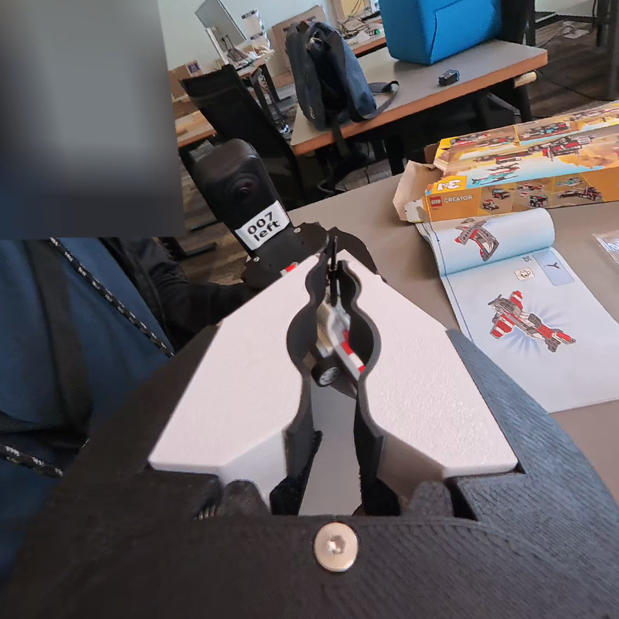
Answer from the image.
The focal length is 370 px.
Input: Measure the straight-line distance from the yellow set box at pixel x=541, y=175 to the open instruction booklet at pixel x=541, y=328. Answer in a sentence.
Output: The straight-line distance between the yellow set box at pixel x=541, y=175 and the open instruction booklet at pixel x=541, y=328 is 21.8cm.
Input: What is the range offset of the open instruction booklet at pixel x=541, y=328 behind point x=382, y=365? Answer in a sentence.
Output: The depth of the open instruction booklet at pixel x=541, y=328 exceeds that of point x=382, y=365 by 24.9cm.
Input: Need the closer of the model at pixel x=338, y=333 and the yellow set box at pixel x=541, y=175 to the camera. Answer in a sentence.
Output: Comparing the model at pixel x=338, y=333 and the yellow set box at pixel x=541, y=175, the smaller distance from the camera belongs to the model.
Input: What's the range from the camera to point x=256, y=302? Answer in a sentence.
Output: Measured from the camera, point x=256, y=302 is 10.6cm away.
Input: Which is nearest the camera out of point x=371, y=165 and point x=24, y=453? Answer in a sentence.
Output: Comparing how far point x=371, y=165 and point x=24, y=453 are from the camera, the nearer is point x=24, y=453.
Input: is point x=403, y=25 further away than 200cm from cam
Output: no
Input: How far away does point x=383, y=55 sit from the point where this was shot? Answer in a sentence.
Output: The distance from the camera to point x=383, y=55 is 173.3cm.
